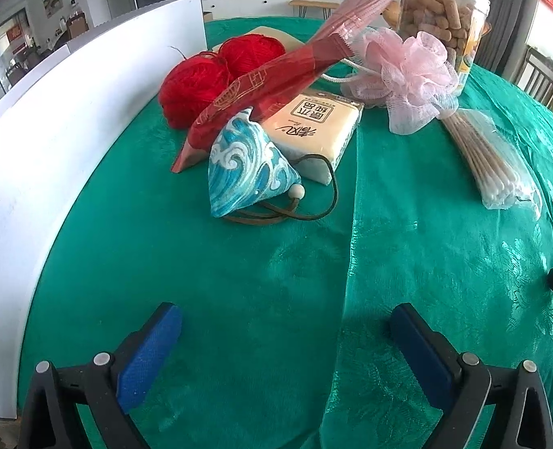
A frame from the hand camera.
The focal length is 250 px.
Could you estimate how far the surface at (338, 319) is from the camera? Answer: Depth: 4.1 in.
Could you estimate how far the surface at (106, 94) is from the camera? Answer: Depth: 6.0 in.
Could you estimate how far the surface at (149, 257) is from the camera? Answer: Depth: 4.8 in.
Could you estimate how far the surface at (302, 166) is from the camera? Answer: Depth: 5.5 in.
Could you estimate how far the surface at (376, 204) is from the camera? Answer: Depth: 5.4 in.
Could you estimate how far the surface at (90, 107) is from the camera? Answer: Depth: 5.5 in.
